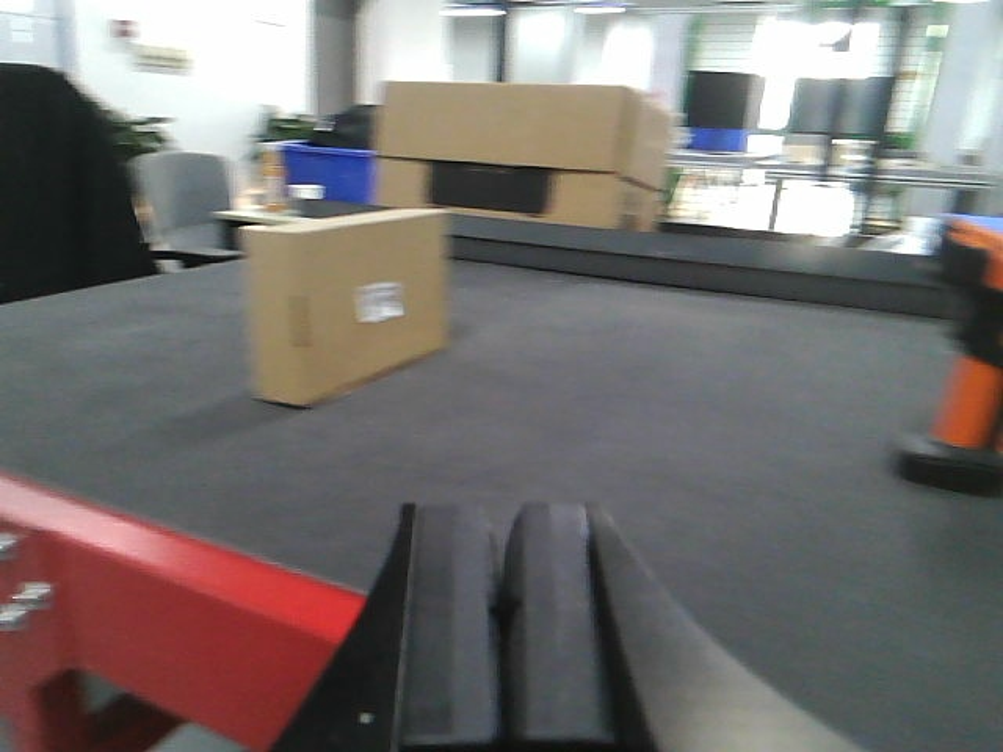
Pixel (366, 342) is 3.5 cm above the table.
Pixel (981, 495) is 0.0 cm above the table.
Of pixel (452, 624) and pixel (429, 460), pixel (452, 624) is higher.
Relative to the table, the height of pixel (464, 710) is 18.3 cm.
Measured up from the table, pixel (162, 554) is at 1.9 cm.
